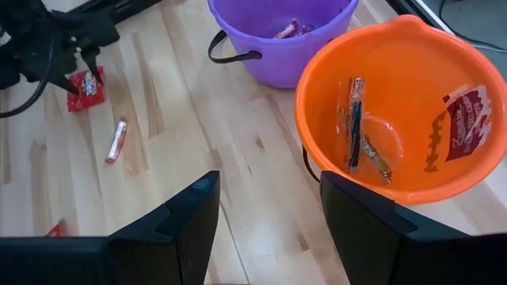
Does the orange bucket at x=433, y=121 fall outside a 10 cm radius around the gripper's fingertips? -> yes
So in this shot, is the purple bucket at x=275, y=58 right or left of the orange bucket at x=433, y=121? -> left
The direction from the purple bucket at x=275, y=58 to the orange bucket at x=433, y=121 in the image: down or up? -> down
